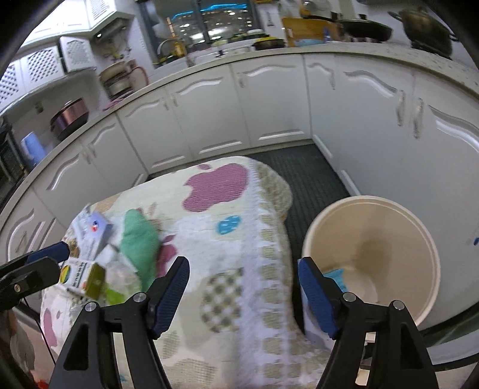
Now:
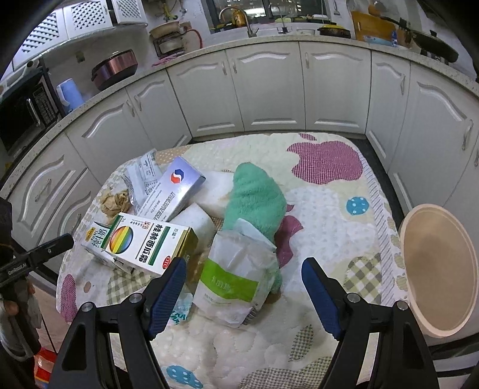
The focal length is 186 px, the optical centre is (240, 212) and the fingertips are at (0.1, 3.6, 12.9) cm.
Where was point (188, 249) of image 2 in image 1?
[99, 276]
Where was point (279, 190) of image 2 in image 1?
[151, 226]
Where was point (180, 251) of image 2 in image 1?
[90, 278]
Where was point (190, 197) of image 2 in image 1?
[106, 240]
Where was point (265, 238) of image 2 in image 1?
[130, 265]
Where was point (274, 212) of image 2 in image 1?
[144, 245]
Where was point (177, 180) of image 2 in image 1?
[95, 229]
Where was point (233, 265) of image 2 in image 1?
[113, 284]
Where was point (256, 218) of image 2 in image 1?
[132, 251]
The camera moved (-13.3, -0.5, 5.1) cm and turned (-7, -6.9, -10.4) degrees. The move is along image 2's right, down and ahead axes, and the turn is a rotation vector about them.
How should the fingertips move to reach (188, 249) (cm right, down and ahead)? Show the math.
In image 1: (99, 276)
Lens distortion: too large to triangulate
Estimated depth ≈ 16.2 cm
Right of the camera ≈ -4.7 cm
Down from the camera ≈ 3.3 cm
From the fingertips = (right, down, depth) - fingertips = (-4.7, 3.3, 16.2) - (0.1, 3.6, 12.9) = (-4.8, -0.3, 3.3) cm
Is that point where the fingertips would close? no
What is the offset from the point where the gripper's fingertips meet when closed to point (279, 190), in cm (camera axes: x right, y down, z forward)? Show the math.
In image 1: (151, 226)
Lens distortion: too large to triangulate
Estimated depth ≈ 18.8 cm
Right of the camera ≈ 4.0 cm
Down from the camera ≈ -2.4 cm
From the fingertips = (right, down, depth) - fingertips = (4.0, -2.4, 18.8) - (0.1, 3.6, 12.9) = (3.9, -6.0, 5.9) cm
Is that point where the fingertips would close? no
